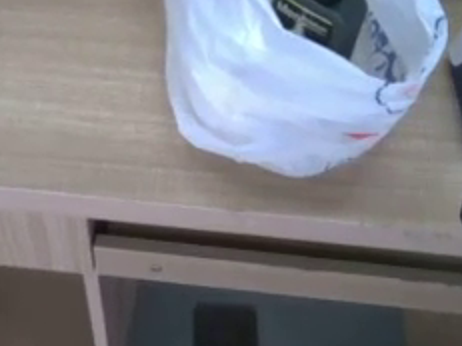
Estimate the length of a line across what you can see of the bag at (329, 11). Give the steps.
Physical span ~ 19.3 cm
Edge pixels: (167, 22), (438, 4)
Span in the image = sqrt((438 - 167)**2 + (22 - 4)**2) = 272 px
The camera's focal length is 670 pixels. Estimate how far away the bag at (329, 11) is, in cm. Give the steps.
Distance = focal length * physical span / span in the image = 670 * 19.3 / 272 = 47.5 cm
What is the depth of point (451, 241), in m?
0.48
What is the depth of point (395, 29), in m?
0.49
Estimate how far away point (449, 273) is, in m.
0.55
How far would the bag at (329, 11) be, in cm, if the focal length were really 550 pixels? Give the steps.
Distance = focal length * physical span / span in the image = 550 * 19.3 / 272 = 39.0 cm
